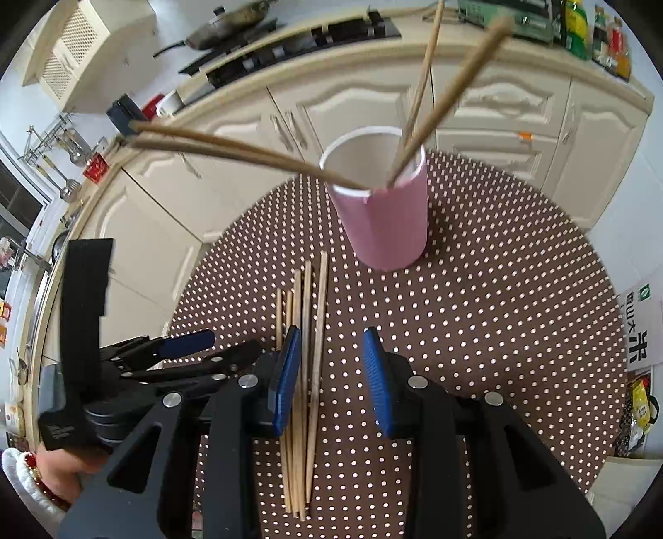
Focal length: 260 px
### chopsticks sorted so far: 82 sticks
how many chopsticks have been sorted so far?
82 sticks

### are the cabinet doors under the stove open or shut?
shut

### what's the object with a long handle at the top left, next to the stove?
it's a frying pan.

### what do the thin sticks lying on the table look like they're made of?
they look like they're made of wood or bamboo.

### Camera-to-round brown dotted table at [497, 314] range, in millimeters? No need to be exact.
191 millimetres

